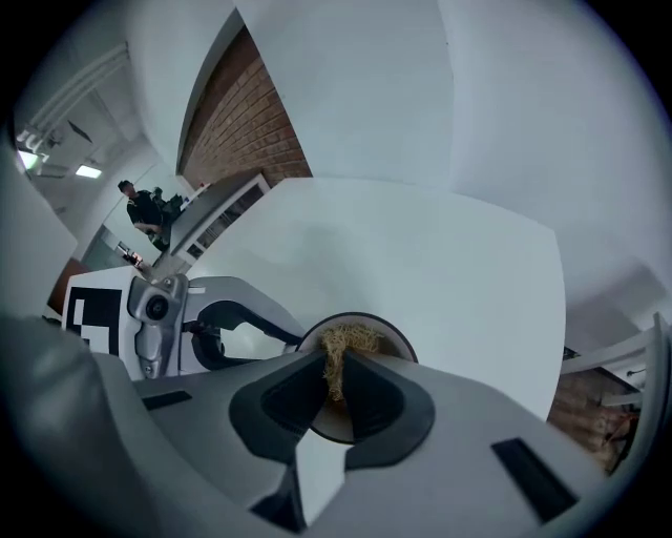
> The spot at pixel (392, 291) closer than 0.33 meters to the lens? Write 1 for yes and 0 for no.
1
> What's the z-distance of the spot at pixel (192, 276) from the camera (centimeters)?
40.1 centimeters.
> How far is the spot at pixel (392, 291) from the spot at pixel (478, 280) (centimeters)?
12.5 centimeters.
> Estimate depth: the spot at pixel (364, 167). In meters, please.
0.357 meters.
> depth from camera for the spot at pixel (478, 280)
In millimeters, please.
177 millimeters.
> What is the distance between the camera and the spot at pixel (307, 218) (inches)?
14.3 inches.
